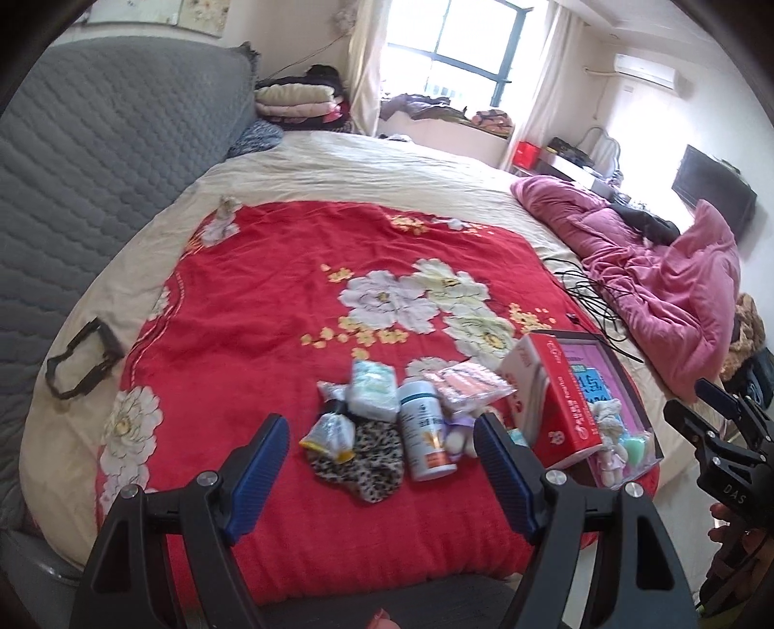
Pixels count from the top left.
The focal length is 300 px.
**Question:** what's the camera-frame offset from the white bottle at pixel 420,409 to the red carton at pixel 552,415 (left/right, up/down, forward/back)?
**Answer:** right by 16.1 centimetres; down by 1.5 centimetres; back by 1.0 centimetres

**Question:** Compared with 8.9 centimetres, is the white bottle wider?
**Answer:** nope

